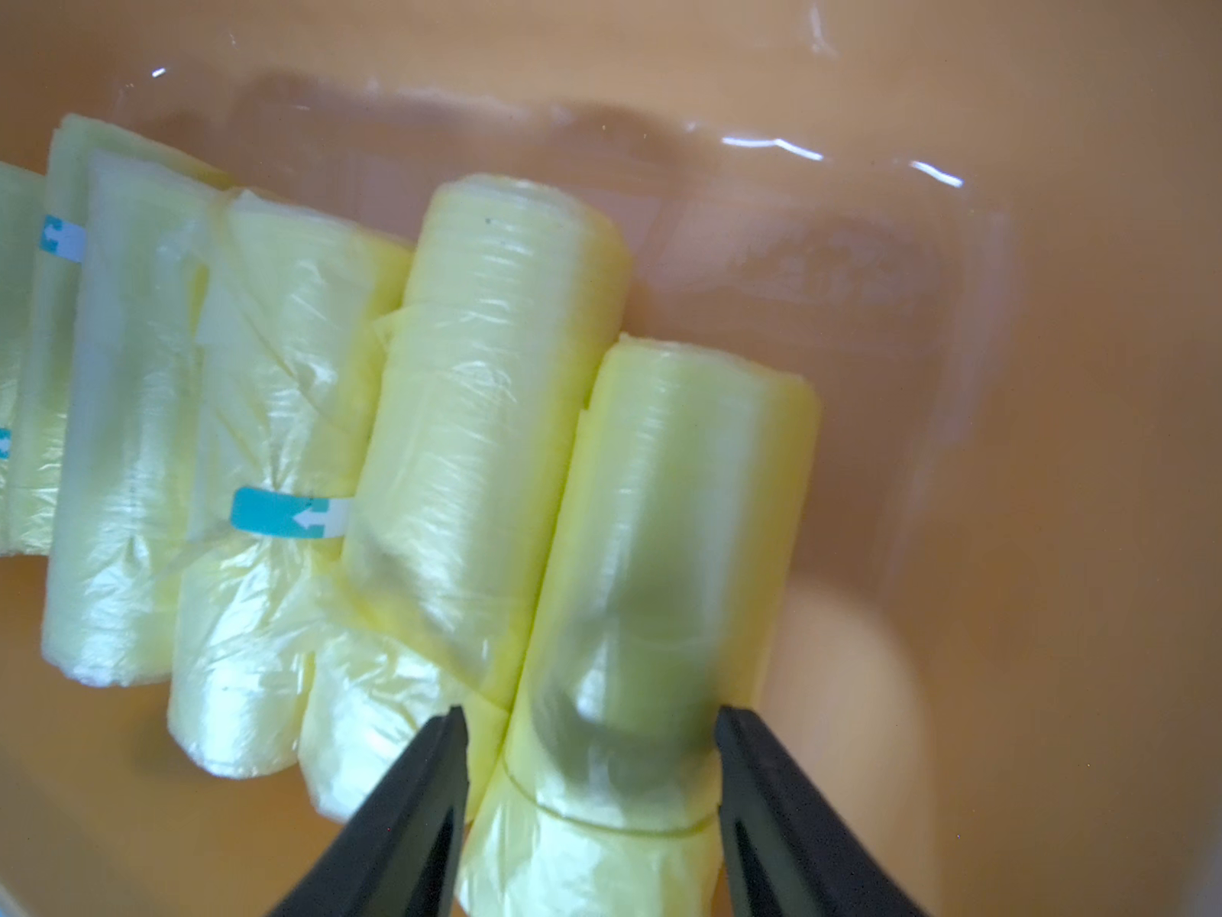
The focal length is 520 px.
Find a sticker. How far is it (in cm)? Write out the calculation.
Position in the image: (271, 513)
Edges: (231, 508), (347, 522)
Size in pixels = sqrt((347 - 231)**2 + (522 - 508)**2) = 117 px
Physical size ~ 2.7 cm
Distance from the camera = focal length * physical size / size in pixels = 520 * 2.7 / 117 = 12.0 cm
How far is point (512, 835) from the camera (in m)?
0.101
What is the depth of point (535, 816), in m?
0.098
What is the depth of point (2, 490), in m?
0.177
